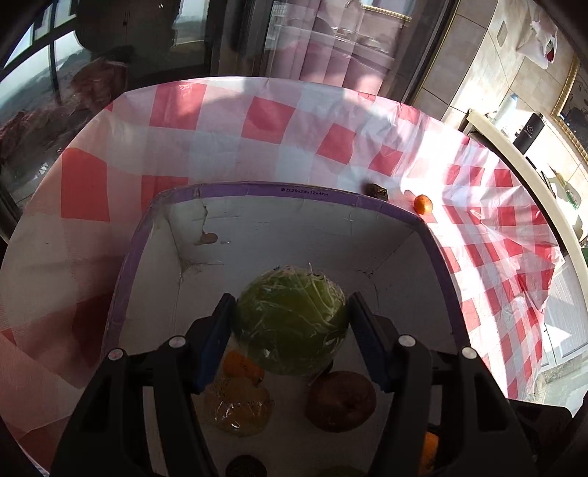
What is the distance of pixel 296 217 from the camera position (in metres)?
0.206

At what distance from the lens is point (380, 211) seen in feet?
0.657

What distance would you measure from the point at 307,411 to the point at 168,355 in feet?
0.537

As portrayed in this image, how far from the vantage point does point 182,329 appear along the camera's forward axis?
203 millimetres

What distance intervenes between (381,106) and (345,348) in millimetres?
329

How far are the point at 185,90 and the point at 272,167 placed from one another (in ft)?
0.506

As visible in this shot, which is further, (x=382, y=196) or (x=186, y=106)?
(x=382, y=196)

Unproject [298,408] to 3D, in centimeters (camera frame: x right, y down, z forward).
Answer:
(0.6, 16.8, 18.5)

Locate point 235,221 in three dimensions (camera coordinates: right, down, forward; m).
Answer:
(-0.053, -0.019, 0.203)

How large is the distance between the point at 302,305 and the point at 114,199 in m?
0.182

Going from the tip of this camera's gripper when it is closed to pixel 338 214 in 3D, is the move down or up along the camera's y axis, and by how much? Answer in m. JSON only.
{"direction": "up", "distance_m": 0.060}

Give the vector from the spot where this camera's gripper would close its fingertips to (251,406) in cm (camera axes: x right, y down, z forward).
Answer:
(-3.3, 9.6, 1.4)

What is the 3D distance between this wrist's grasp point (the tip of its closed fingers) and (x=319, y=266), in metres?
0.147

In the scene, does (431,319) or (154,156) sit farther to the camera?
(154,156)

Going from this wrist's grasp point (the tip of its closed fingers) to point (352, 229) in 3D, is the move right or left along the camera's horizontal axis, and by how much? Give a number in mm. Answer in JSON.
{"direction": "right", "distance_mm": 60}

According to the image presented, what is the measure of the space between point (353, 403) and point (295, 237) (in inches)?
6.65

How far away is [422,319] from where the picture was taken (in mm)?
190

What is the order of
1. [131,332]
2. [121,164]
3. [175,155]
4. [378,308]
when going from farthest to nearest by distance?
[378,308], [175,155], [121,164], [131,332]

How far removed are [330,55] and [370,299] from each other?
0.582 m

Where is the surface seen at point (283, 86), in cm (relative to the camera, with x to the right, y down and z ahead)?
(-1.1, -18.3, 22.1)

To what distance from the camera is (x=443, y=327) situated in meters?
0.162

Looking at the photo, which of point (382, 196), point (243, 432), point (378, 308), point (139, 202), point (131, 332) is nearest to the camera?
point (131, 332)

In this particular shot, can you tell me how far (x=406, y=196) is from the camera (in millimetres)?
414

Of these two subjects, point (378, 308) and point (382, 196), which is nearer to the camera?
point (378, 308)

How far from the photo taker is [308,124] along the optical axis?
0.882ft

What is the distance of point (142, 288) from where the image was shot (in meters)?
0.134

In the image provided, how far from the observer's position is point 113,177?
15.1 cm
